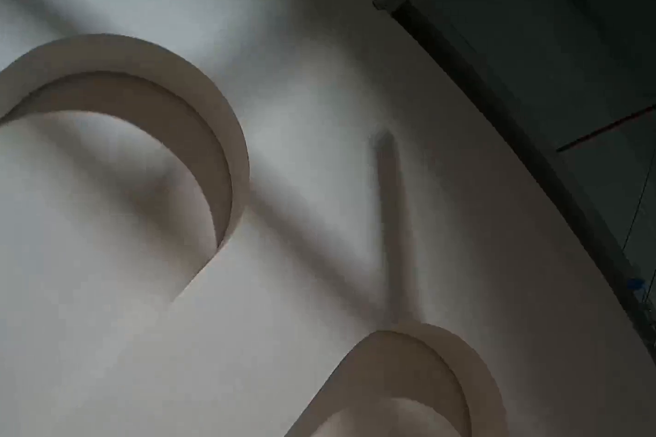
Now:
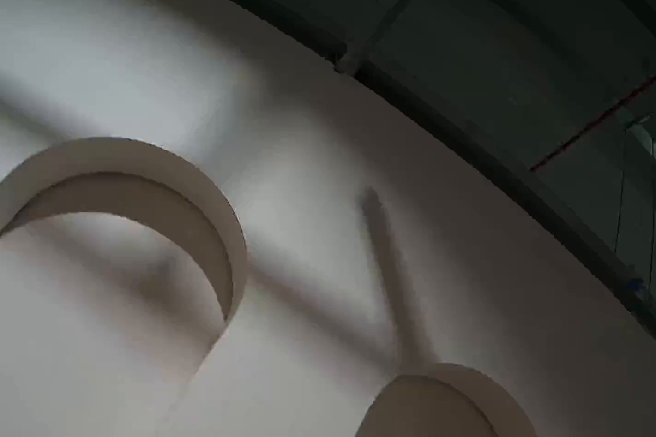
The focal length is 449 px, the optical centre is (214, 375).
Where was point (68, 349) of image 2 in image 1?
[52, 252]
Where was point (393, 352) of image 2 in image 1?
[379, 305]
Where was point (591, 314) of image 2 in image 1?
[585, 304]
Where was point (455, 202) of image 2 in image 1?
[472, 164]
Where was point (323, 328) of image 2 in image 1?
[313, 270]
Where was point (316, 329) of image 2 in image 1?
[306, 269]
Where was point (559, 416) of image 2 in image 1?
[531, 397]
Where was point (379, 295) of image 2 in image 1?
[376, 245]
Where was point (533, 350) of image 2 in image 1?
[519, 328]
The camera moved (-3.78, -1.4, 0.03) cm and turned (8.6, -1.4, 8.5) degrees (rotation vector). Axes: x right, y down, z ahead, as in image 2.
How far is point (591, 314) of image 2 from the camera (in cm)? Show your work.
In image 1: (585, 304)
Lens distortion: too large to triangulate
Depth ≈ 171.5 cm
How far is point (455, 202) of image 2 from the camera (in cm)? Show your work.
In image 1: (472, 164)
Lens distortion: too large to triangulate
Depth ≈ 164.7 cm
